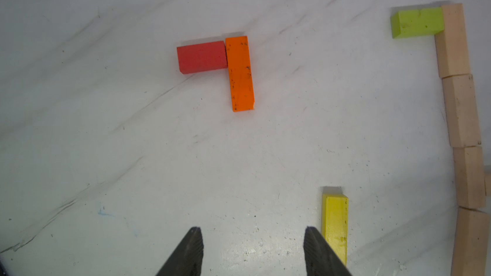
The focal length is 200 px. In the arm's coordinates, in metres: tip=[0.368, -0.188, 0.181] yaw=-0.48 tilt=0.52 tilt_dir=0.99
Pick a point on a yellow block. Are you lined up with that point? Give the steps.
Yellow block: pixel (335, 202)
Spot straight below the gripper: (241, 171)
Gap right in the picture ≈ 0.118 m
Gap up in the picture ≈ -0.033 m
Picture right, in the arm's axes = (cos(yaw), sin(yaw)) = (cos(-0.48), sin(-0.48)) = (0.887, -0.462)
Picture up, in the arm's axes = (-sin(yaw), cos(yaw)) = (0.462, 0.887)
Move = gap right × picture right + gap up × picture up = 0.118 × (0.887, -0.462) + (-0.033) × (0.462, 0.887) = (0.089, -0.084) m
Target = tip + move = (0.368, -0.188) + (0.089, -0.084) = (0.457, -0.272) m
Distance to move = √(0.089² + (-0.084)²) = 0.122 m
Lined up (within 0.02 m)? 0.122 ≥ 0.02, so no
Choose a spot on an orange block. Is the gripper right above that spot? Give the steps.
Orange block: pixel (237, 43)
Spot straight below the gripper: (241, 171)
Gap right in the picture ≈ -0.005 m
Gap up in the picture ≈ 0.152 m
Picture right, in the arm's axes = (cos(yaw), sin(yaw)) = (cos(-0.48), sin(-0.48)) = (0.887, -0.462)
Picture up, in the arm's axes = (-sin(yaw), cos(yaw)) = (0.462, 0.887)
Move = gap right × picture right + gap up × picture up = -0.005 × (0.887, -0.462) + 0.152 × (0.462, 0.887) = (0.066, 0.137) m
Target = tip + move = (0.368, -0.188) + (0.066, 0.137) = (0.434, -0.051) m
Distance to move = √(0.066² + 0.137²) = 0.152 m
Lined up (within 0.02 m)? 0.152 ≥ 0.02, so no
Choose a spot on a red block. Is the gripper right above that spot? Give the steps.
Red block: pixel (204, 56)
Spot straight below the gripper: (241, 171)
Gap right in the picture ≈ -0.046 m
Gap up in the picture ≈ 0.136 m
Picture right, in the arm's axes = (cos(yaw), sin(yaw)) = (cos(-0.48), sin(-0.48)) = (0.887, -0.462)
Picture up, in the arm's axes = (-sin(yaw), cos(yaw)) = (0.462, 0.887)
Move = gap right × picture right + gap up × picture up = -0.046 × (0.887, -0.462) + 0.136 × (0.462, 0.887) = (0.022, 0.142) m
Target = tip + move = (0.368, -0.188) + (0.022, 0.142) = (0.390, -0.046) m
Distance to move = √(0.022² + 0.142²) = 0.144 m
Lined up (within 0.02 m)? 0.144 ≥ 0.02, so no
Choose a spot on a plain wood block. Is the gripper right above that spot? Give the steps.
Plain wood block: pixel (462, 116)
Spot straight below the gripper: (241, 171)
Gap right in the picture ≈ 0.287 m
Gap up in the picture ≈ 0.067 m
Picture right, in the arm's axes = (cos(yaw), sin(yaw)) = (cos(-0.48), sin(-0.48)) = (0.887, -0.462)
Picture up, in the arm's axes = (-sin(yaw), cos(yaw)) = (0.462, 0.887)
Move = gap right × picture right + gap up × picture up = 0.287 × (0.887, -0.462) + 0.067 × (0.462, 0.887) = (0.286, -0.073) m
Target = tip + move = (0.368, -0.188) + (0.286, -0.073) = (0.654, -0.261) m
Distance to move = √(0.286² + (-0.073)²) = 0.295 m
Lined up (within 0.02 m)? 0.295 ≥ 0.02, so no
